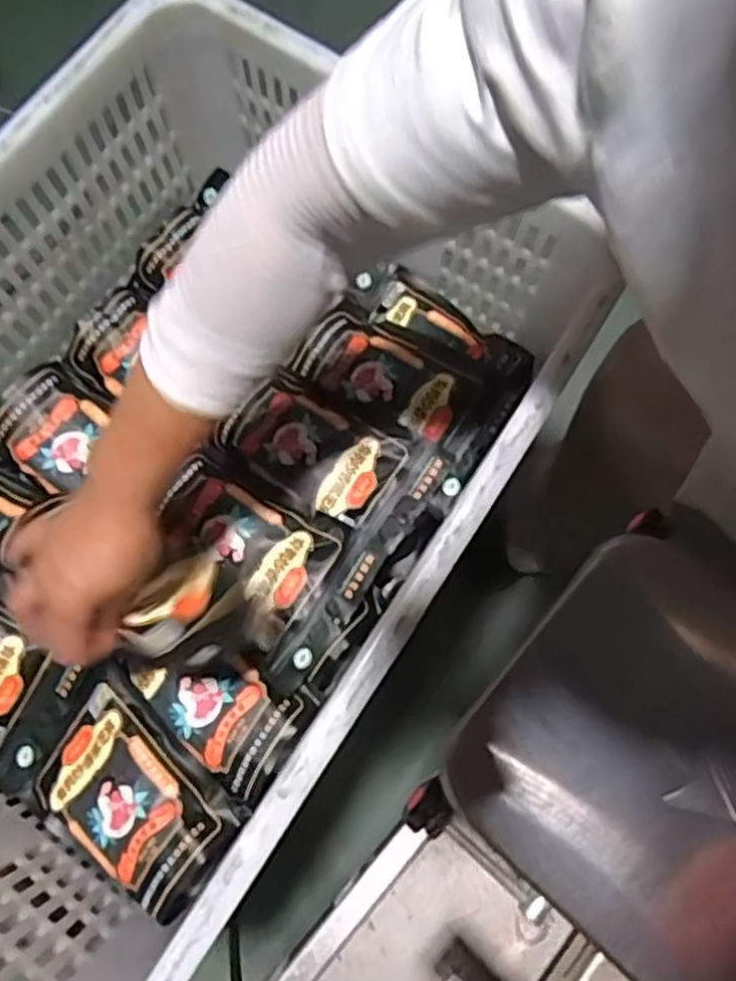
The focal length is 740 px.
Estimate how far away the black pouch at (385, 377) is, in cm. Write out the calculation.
Edges: (305, 340), (462, 423)
True span: about 15.7 cm
Span in pixels = sqrt((462 - 305)^2 + (423 - 340)^2) = 178 px
Depth = focal length * true span / span in pixels = 740 * 15.7 / 178 = 65.3 cm
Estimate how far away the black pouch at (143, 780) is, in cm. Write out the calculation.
Edges: (109, 665), (169, 923)
True span: about 20.6 cm
Span in pixels = sqrt((169 - 109)^2 + (923 - 665)^2) = 265 px
Depth = focal length * true span / span in pixels = 740 * 20.6 / 265 = 57.5 cm
